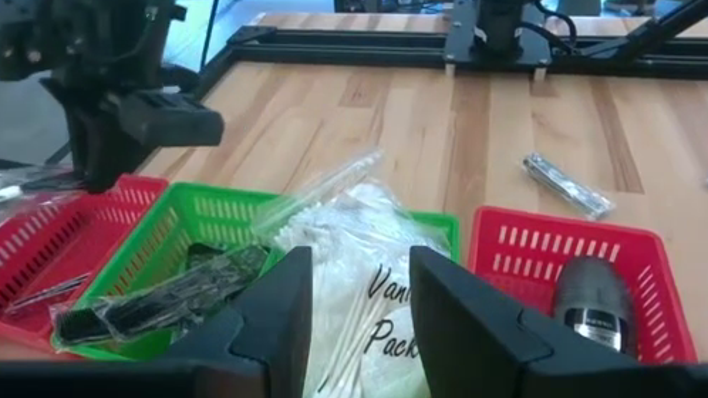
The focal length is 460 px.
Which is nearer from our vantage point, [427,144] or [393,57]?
[427,144]

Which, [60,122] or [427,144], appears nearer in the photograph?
[427,144]

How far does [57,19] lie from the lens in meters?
0.23

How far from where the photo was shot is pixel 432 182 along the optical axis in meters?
0.44

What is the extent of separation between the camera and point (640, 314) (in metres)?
0.29

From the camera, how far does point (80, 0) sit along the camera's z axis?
23.8 centimetres

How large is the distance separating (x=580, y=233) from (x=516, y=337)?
0.28 meters

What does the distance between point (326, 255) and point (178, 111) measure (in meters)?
0.12

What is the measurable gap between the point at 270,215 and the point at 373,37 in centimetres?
43.6

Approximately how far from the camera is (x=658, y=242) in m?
0.30

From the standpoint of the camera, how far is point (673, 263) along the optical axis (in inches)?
14.01

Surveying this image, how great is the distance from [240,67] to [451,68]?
29.7 centimetres

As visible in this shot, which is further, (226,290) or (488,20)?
(488,20)

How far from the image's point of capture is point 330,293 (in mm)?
245

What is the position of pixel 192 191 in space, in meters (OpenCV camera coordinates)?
(-0.132, -0.006, 0.369)

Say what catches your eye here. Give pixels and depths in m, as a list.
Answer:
- dark packet (159, 304): 0.297 m
- green bin (175, 229): 0.370 m

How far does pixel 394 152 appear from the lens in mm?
478

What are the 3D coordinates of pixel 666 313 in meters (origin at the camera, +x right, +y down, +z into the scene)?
(0.174, 0.064, 0.268)
